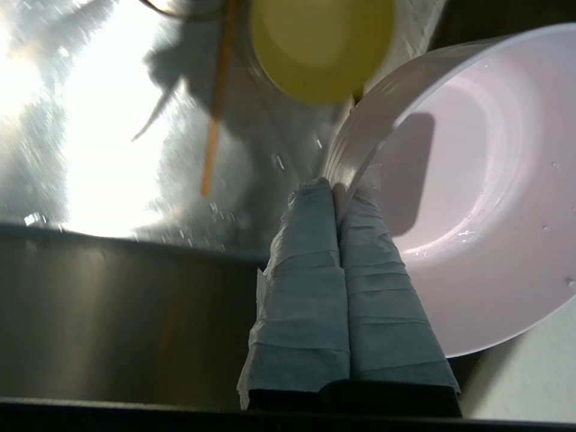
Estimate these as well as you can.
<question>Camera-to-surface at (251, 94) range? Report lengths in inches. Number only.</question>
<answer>13.9</answer>
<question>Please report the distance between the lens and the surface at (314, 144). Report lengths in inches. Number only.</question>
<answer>15.2</answer>
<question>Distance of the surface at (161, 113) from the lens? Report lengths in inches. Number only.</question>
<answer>13.3</answer>
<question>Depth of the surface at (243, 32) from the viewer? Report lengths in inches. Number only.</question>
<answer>13.1</answer>
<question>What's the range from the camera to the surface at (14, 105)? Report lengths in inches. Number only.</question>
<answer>12.1</answer>
